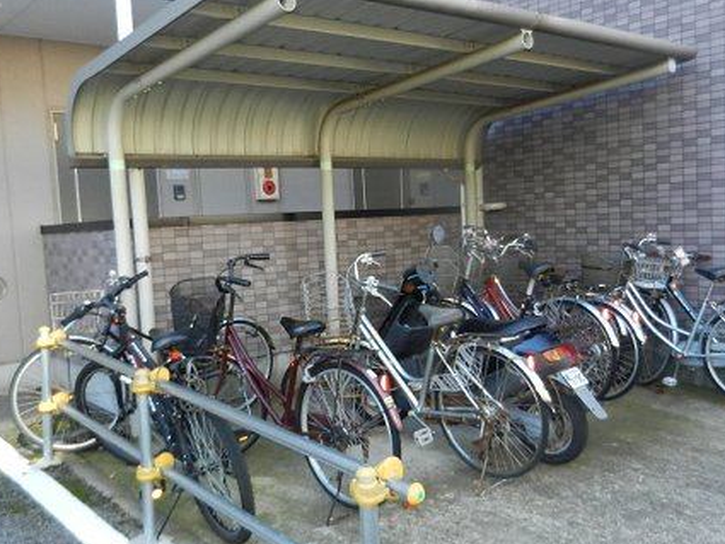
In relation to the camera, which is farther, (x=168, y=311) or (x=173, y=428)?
(x=168, y=311)

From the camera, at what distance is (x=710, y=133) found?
5720 millimetres

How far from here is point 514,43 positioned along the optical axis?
456cm

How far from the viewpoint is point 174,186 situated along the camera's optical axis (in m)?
7.84

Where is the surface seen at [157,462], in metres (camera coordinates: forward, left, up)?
(3.26, 0.95, -0.89)

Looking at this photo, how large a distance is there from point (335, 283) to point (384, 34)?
2.28 m

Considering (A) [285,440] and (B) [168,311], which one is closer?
(A) [285,440]

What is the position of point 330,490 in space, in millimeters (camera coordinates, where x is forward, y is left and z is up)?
(3752, 173, -1160)

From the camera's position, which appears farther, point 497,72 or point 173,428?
point 497,72

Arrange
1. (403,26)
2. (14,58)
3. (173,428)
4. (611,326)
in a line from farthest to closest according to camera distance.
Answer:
(14,58)
(611,326)
(403,26)
(173,428)

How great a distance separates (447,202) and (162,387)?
6.78 meters

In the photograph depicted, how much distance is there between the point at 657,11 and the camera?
605 cm

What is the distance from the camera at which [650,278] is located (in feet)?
18.4

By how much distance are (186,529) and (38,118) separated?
4.62m

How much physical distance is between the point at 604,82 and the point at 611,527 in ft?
12.5

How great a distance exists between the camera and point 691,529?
3379 mm

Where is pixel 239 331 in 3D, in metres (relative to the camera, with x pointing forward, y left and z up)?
(5.41, 0.94, -0.46)

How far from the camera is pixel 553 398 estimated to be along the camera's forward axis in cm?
409

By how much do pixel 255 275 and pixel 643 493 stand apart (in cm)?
356

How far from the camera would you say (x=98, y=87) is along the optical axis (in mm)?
4870

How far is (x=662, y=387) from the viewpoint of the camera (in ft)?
19.0

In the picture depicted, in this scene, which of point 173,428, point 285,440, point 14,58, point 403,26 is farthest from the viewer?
point 14,58

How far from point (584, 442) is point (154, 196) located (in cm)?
533
